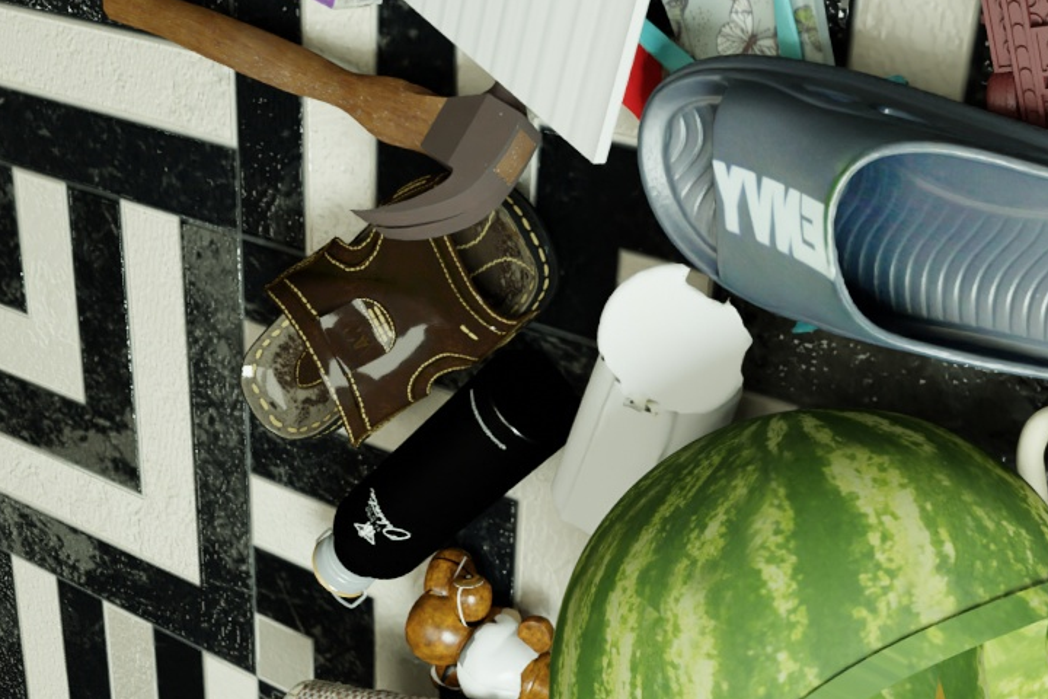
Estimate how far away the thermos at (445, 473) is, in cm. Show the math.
Opposite edges: (328, 590), (560, 369)
Actual size across the line of sight ~ 18.8 cm
Size in the image = sqrt((560 - 328)**2 + (590 - 369)**2) = 320 px
Focal length ~ 1340 px
Depth = focal length * actual size / size in the image = 1340 * 18.8 / 320 = 78.7 cm
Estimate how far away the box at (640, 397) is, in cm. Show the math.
Opposite edges: (669, 263), (592, 532)
Actual size across the line of sight ~ 13.7 cm
Size in the image = sqrt((669 - 592)**2 + (532 - 263)**2) = 280 px
Depth = focal length * actual size / size in the image = 1340 * 13.7 / 280 = 65.6 cm
